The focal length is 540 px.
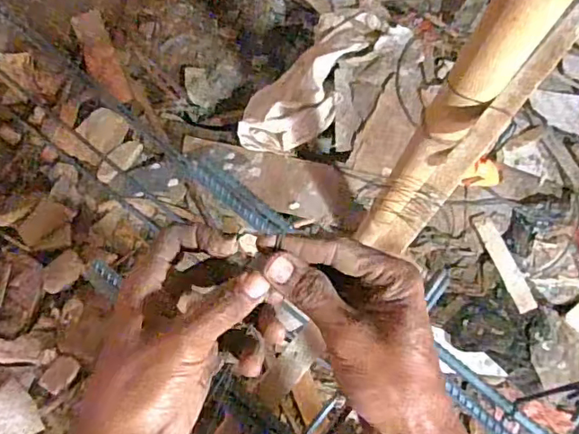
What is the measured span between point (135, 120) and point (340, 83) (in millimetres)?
656

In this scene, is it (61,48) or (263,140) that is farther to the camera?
(61,48)

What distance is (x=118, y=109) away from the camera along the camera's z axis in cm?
171.1

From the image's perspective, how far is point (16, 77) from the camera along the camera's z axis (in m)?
1.712

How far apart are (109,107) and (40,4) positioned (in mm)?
455

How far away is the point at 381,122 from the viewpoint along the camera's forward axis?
4.874ft

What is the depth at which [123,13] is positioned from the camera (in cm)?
183.6

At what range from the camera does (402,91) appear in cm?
148.1

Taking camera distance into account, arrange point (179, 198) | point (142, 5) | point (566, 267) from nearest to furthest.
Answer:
point (566, 267) < point (179, 198) < point (142, 5)

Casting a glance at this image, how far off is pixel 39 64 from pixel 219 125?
611mm

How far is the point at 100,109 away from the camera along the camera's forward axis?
171.1 cm

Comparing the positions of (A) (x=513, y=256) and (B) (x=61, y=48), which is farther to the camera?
(B) (x=61, y=48)

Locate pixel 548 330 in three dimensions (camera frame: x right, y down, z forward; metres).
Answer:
(0.642, 0.281, 1.346)

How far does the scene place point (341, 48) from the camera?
150.7cm

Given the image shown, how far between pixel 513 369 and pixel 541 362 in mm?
76

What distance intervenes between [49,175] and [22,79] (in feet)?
1.122

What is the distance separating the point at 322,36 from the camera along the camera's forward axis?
1603mm

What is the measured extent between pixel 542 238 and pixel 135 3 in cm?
148.0

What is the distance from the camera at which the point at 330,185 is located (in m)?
1.520

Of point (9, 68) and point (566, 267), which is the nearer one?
point (566, 267)

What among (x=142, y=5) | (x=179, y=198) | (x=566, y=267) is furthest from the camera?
(x=142, y=5)

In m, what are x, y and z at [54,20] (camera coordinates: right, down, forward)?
(-0.779, -0.652, 1.799)

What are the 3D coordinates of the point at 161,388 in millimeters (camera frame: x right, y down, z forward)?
(-70, 93, 295)
